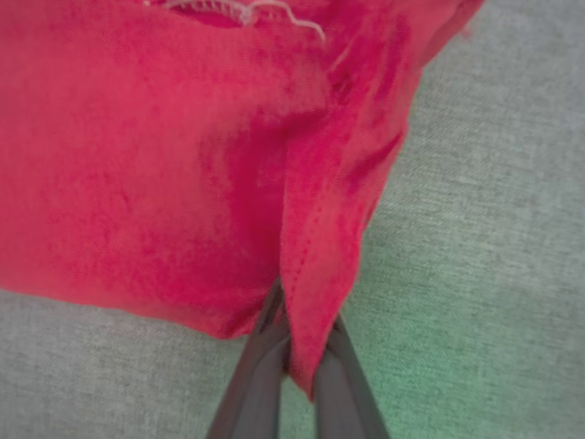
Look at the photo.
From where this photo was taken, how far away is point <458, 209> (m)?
0.094

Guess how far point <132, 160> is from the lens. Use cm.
9.0

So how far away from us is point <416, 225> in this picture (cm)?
9.4

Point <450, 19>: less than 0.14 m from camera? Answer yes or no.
Yes

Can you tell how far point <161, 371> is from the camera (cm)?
9.9

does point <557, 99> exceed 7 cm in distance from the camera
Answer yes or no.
Yes

